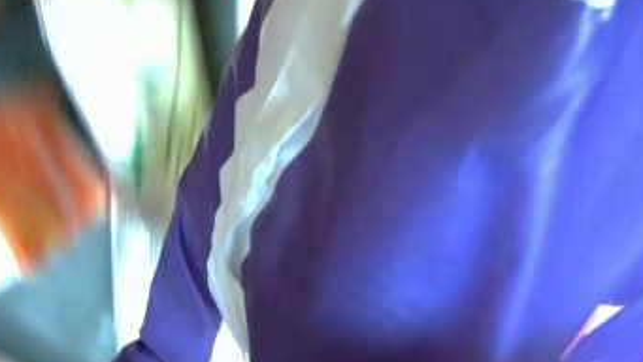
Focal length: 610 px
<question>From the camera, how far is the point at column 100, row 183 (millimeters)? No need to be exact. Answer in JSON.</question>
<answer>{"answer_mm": 228}</answer>
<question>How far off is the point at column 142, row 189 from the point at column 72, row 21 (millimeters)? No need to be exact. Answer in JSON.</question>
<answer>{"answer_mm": 55}</answer>
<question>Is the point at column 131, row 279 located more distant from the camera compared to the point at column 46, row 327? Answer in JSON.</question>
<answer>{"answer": false}</answer>
